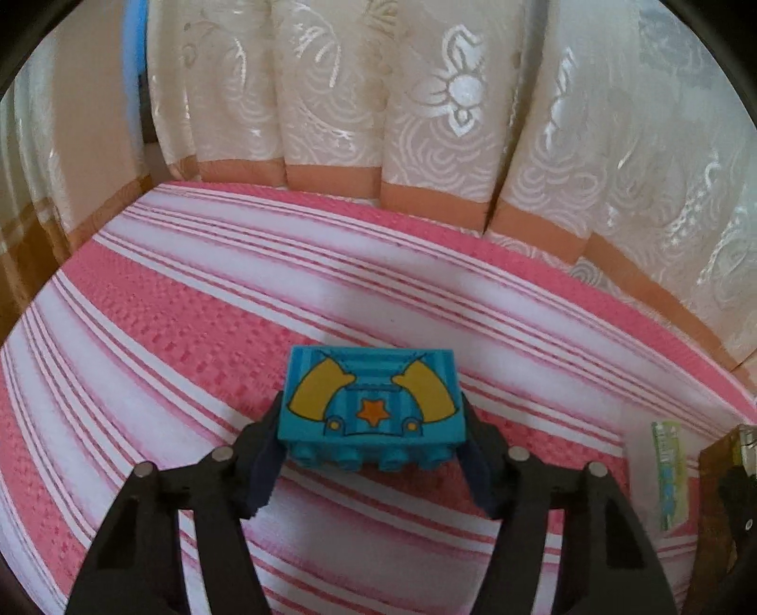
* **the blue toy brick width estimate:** 0.04 m
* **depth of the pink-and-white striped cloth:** 0.14 m
